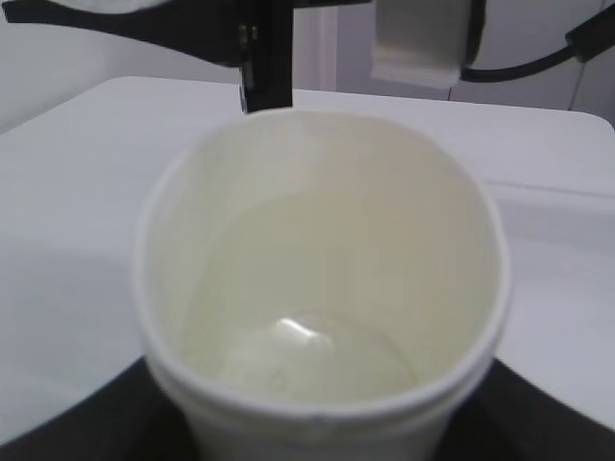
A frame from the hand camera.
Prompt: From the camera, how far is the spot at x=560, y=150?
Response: approximately 16.8 inches

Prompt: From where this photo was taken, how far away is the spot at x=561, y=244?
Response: approximately 12.3 inches

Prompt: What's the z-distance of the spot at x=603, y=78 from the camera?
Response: approximately 70.3 inches

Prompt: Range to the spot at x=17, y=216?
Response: approximately 13.5 inches

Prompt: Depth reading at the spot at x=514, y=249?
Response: approximately 12.2 inches

